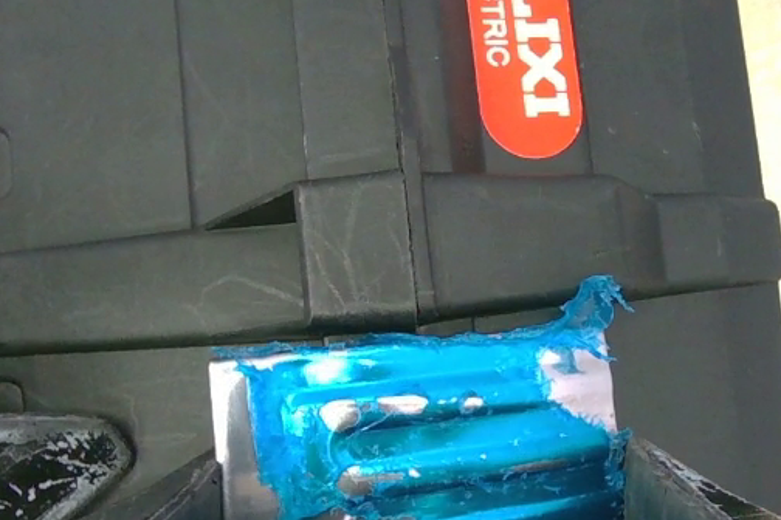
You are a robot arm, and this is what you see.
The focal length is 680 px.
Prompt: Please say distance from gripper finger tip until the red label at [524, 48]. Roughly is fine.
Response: 100 millimeters

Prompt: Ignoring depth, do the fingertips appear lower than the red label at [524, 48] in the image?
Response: yes

